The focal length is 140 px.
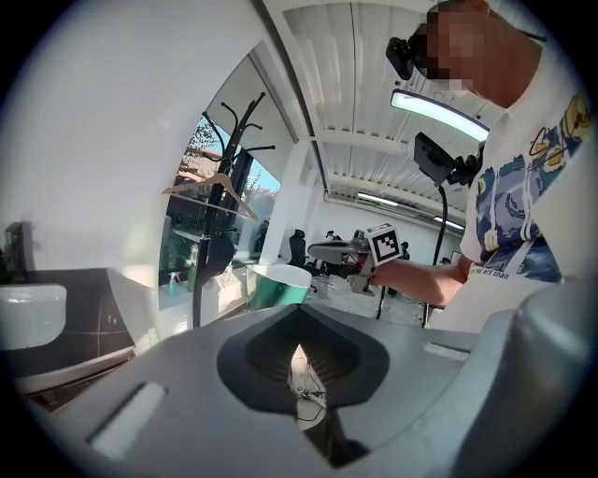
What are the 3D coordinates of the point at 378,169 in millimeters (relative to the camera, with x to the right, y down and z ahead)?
(1710, -1454, 2666)

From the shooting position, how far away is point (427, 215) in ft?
10.643

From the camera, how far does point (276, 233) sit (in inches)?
85.64

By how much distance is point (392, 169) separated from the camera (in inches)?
96.67

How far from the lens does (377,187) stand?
3.298m

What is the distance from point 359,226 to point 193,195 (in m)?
4.025

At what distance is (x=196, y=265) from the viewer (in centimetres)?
59.6

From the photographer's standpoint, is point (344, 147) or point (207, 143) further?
point (344, 147)

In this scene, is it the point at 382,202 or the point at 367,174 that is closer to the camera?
the point at 367,174

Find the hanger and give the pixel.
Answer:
(192, 185)

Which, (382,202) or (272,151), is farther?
(382,202)

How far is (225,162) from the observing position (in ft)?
1.908

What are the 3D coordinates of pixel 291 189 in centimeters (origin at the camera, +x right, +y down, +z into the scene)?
(-12.6, -73.1, 215.6)

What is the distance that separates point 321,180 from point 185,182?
349.5 centimetres

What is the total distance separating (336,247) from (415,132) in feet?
8.043

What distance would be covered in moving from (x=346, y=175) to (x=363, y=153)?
1.127 m

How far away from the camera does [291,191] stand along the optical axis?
2.156 metres

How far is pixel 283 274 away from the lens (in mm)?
1888
